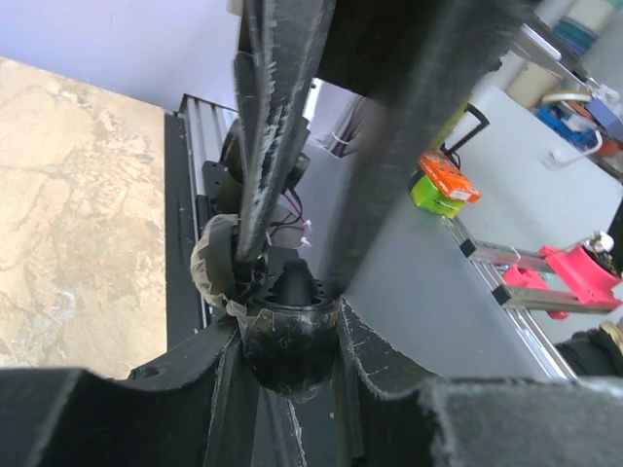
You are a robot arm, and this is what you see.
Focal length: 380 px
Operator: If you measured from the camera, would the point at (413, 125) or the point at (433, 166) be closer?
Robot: the point at (413, 125)
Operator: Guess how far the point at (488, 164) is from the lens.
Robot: 2411 mm
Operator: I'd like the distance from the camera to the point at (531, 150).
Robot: 2192 mm
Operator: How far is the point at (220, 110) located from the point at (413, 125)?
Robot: 653 mm
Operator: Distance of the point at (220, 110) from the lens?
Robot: 676 mm
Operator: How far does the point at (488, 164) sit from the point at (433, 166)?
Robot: 1870 mm
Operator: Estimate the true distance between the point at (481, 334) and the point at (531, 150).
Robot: 2016 mm
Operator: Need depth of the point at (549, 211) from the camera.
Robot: 2028 mm
